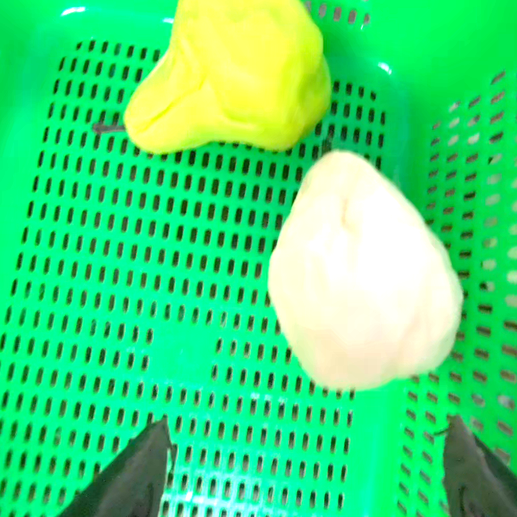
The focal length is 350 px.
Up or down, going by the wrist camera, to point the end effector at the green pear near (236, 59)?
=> up
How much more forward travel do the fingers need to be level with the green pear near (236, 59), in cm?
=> 7.7
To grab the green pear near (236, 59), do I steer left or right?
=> left
